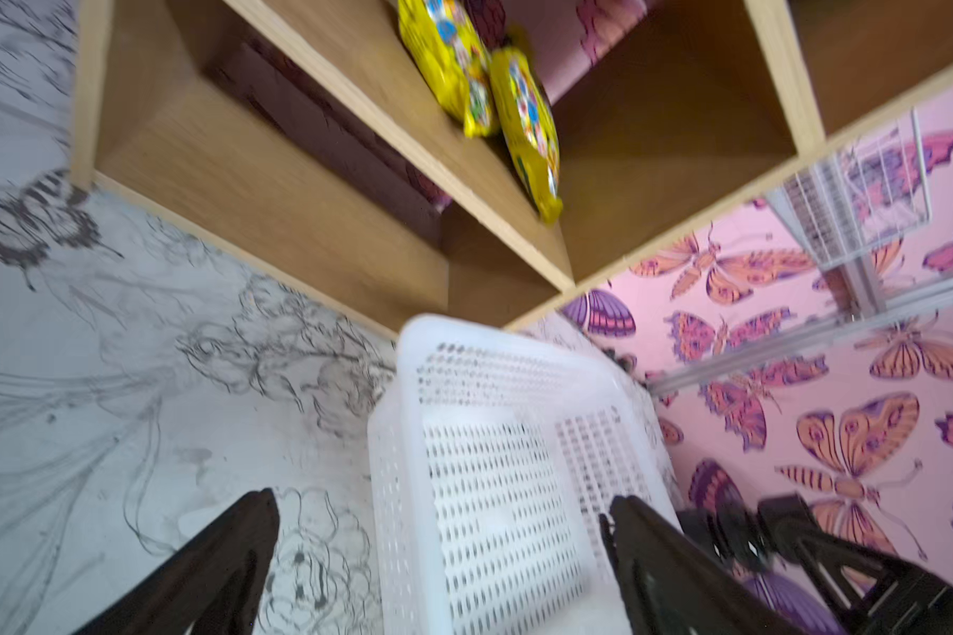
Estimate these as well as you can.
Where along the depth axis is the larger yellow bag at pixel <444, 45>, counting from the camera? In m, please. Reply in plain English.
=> 0.234 m from the camera.
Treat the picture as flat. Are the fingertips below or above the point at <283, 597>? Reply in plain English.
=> The fingertips appear above the point at <283, 597> in the picture.
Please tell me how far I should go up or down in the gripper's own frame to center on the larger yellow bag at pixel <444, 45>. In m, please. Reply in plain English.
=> The gripper should go 0.129 m up.
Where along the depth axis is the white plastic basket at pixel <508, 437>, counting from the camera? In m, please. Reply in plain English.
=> 0.405 m from the camera.
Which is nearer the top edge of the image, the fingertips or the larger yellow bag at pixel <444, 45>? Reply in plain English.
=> The larger yellow bag at pixel <444, 45> is nearer the top of the image than the fingertips.
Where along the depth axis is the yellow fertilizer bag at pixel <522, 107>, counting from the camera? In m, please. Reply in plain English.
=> 0.241 m from the camera.
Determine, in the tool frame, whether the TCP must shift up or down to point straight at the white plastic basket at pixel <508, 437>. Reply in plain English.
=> You'd move down.
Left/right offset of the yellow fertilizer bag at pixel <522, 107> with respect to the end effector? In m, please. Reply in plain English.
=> 0.052 m right, more or less.
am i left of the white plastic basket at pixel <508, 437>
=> Yes
